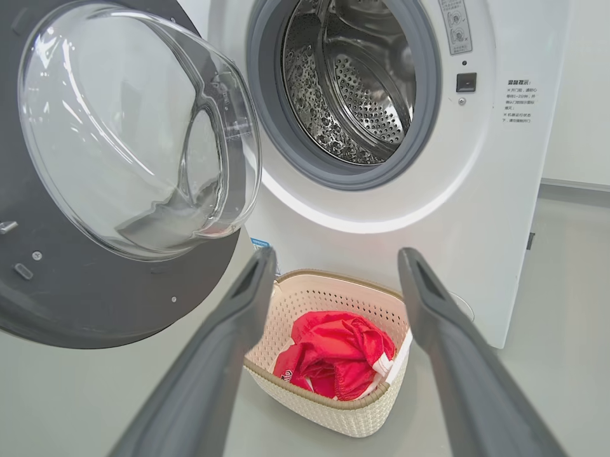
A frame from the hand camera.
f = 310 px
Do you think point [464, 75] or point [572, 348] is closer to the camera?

point [464, 75]

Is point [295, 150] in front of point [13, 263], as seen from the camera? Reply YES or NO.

NO.

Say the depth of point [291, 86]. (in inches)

21.7

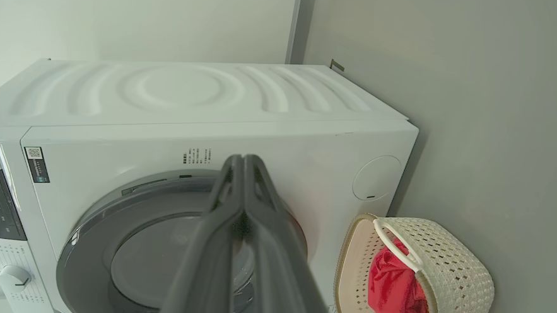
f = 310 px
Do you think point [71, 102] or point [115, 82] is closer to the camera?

point [71, 102]

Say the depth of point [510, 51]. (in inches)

15.9

